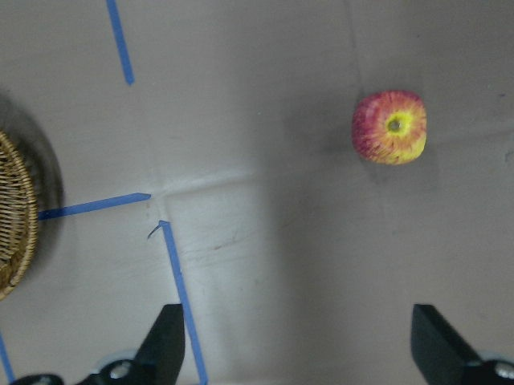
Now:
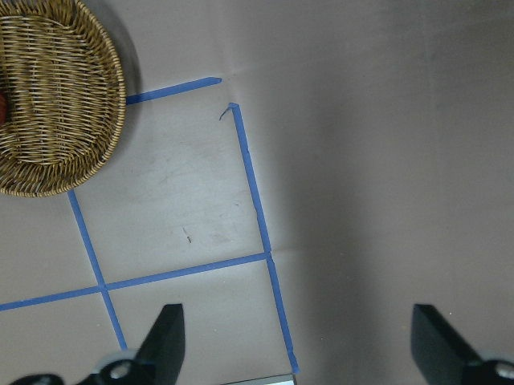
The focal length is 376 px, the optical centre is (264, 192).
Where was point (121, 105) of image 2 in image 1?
[32, 227]
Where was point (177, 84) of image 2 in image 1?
[103, 199]
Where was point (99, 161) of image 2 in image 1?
[9, 284]
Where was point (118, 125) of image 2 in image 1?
[28, 248]
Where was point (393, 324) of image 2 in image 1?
out of view
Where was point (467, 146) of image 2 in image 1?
[430, 275]
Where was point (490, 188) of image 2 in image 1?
[458, 323]
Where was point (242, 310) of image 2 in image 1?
out of view
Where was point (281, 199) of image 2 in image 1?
[218, 325]
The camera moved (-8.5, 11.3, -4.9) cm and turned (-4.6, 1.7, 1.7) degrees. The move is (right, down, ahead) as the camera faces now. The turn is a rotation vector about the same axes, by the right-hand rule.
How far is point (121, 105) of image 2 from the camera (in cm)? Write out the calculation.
Same point in image 1: (32, 227)
Lens distortion: small
Without the rotation = (32, 227) rotated by (4.6, -1.7, -1.7) degrees = (18, 204)
Shift in x = 18 - 121 = -103 px
Pixels from centre = 18 - 264 = -246 px
Depth = (focal length * move right - pixels from centre * move ahead) / shift = (376 * (-8.5) - (-246) * (-4.9)) / (-103) = (-3196 - 1205.4) / (-103) = -4401.4 / (-103) = 42.7 cm
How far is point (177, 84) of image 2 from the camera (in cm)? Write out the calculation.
Same point in image 1: (103, 199)
Lens distortion: small
Without the rotation = (103, 199) rotated by (4.6, -1.7, -1.7) degrees = (89, 174)
Shift in y = 174 - 84 = 90 px
Pixels from centre = 174 - 192 = -18 px
Depth = (focal length * move down - pixels from centre * move ahead) / shift = (376 * 11.3 - (-18) * (-4.9)) / 90 = (4248.8 - 88.2) / 90 = 4160.6 / 90 = 46.2 cm
